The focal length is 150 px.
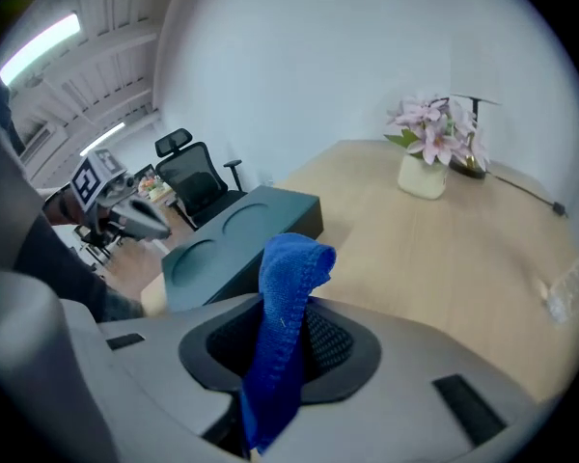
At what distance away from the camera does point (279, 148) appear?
0.981 m

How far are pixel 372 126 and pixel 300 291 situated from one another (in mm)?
784

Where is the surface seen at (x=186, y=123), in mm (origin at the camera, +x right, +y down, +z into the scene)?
(-1610, -1673, 1626)

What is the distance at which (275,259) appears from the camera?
0.101m

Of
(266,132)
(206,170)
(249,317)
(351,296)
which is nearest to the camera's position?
(249,317)

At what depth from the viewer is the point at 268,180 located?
1.309 m

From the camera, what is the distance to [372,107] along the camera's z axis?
1.537ft

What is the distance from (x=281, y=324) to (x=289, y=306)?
13 millimetres

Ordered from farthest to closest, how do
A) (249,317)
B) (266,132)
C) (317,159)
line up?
1. (266,132)
2. (317,159)
3. (249,317)

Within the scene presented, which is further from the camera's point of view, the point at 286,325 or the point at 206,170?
the point at 206,170

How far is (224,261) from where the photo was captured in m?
0.161

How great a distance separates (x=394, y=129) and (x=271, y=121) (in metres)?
0.926

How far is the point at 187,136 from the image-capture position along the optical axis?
0.948m

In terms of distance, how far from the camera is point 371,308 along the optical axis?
0.143 metres

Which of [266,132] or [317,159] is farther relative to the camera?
[266,132]

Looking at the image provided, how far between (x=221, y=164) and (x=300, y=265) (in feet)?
6.645

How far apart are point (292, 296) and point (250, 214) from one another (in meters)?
0.162

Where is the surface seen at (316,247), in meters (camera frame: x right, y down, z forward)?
(0.019, 0.011, 0.100)

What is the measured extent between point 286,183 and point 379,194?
261mm

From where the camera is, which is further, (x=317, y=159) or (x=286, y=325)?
(x=317, y=159)

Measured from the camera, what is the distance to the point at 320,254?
0.097 meters

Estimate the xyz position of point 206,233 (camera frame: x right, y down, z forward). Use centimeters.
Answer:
(-13.2, 0.5, 21.2)

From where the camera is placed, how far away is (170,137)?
33.92 inches
